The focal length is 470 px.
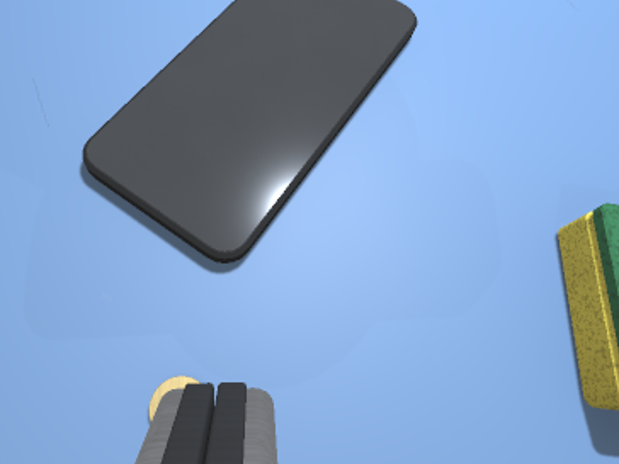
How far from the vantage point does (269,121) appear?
173 millimetres

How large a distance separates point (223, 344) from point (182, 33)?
13.1 cm

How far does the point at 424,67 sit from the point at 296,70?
0.060 metres

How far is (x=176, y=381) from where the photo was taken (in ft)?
0.456

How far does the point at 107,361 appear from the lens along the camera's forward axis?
0.139 m

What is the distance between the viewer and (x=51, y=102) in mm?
168

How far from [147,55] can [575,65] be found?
0.190 meters

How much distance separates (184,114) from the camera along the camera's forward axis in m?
0.167

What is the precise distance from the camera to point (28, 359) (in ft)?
0.442

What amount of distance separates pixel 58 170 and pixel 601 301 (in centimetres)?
18.7

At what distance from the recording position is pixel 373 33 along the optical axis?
199 millimetres

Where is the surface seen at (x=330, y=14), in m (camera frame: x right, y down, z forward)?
(0.008, -0.093, 0.199)

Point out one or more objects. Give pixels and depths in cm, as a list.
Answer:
- phone [250,104]: 17.4 cm

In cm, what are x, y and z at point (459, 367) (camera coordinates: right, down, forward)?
(4.8, 4.4, 16.0)

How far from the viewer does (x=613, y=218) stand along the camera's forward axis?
0.536 feet
